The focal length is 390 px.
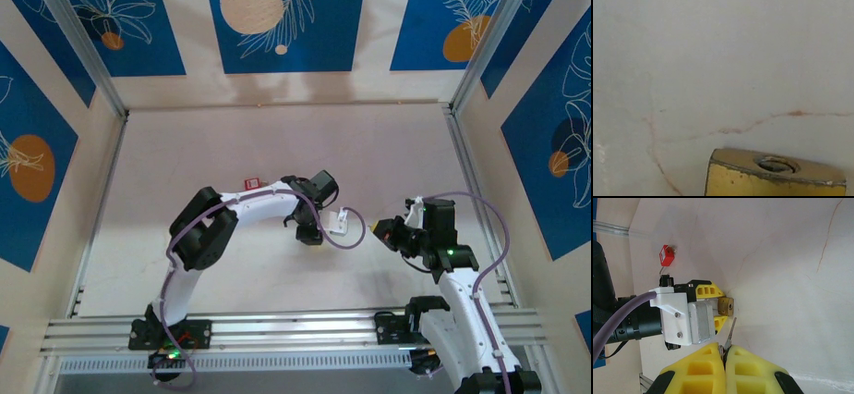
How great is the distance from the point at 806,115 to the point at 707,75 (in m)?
0.02

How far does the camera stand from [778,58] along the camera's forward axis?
3.36 inches

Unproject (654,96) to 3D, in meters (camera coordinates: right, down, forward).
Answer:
(-0.016, 0.000, 0.091)

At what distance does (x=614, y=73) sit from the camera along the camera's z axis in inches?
3.58

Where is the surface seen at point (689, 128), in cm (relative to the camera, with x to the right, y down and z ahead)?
(-0.8, 0.7, 9.1)

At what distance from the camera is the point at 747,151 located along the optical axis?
8.9 cm

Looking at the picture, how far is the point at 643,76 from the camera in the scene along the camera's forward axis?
0.09 m

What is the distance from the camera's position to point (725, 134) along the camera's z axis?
0.09 m

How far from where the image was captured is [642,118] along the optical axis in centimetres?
9.2

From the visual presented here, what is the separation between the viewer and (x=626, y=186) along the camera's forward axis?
0.10 meters

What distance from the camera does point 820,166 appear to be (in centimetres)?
8.6

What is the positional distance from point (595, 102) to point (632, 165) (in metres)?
0.02

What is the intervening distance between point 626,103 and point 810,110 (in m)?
0.04

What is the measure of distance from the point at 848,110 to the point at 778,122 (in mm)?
16

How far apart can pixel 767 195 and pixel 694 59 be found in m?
0.03

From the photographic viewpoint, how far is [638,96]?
0.09 m

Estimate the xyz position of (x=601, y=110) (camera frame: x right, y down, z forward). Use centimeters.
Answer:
(-2.8, 0.3, 9.3)
